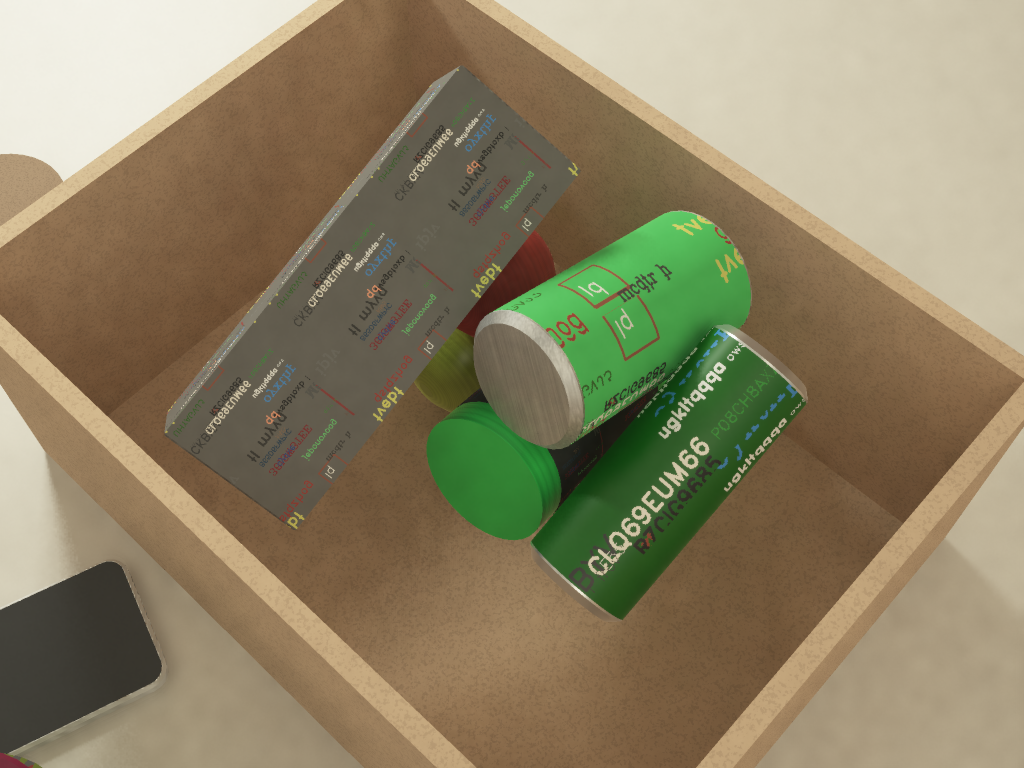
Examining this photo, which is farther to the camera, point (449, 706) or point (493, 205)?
point (449, 706)

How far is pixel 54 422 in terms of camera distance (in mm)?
616

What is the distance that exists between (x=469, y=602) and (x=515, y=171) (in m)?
0.238

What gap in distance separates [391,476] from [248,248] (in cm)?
15.5

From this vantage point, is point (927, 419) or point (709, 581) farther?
point (709, 581)

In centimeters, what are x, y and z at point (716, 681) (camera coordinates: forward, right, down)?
(66.9, 10.4, 15.1)

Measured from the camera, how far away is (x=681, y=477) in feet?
1.819

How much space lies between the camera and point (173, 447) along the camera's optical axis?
2.414 feet

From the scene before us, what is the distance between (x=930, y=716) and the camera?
663 millimetres

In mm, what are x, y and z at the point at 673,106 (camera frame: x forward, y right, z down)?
(867, 107, -183)

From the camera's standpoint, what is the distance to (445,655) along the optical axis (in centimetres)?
67.5

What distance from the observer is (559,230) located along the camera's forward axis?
0.770 meters

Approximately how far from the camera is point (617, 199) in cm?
70.2

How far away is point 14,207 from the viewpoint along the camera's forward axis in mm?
819

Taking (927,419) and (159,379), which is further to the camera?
(159,379)

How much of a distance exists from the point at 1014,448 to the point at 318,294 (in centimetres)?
41.3

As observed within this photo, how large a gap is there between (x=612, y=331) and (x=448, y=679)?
0.731 ft

